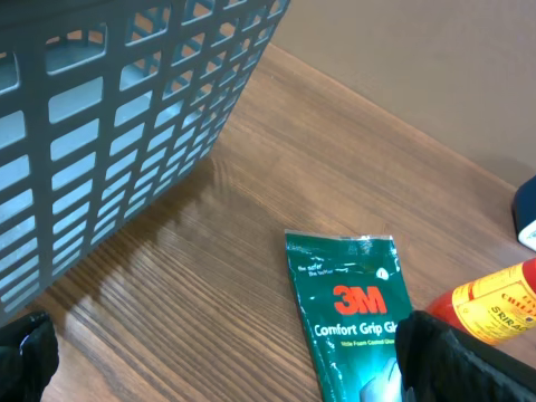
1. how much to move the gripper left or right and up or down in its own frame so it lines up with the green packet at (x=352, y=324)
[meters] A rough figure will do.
0.12 m right, 0.19 m down
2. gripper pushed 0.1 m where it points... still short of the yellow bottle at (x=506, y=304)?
yep
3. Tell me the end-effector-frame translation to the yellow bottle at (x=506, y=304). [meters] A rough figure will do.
0.25 m right, 0.15 m down, 0.18 m forward
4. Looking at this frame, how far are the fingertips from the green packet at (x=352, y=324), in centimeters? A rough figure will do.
29 cm
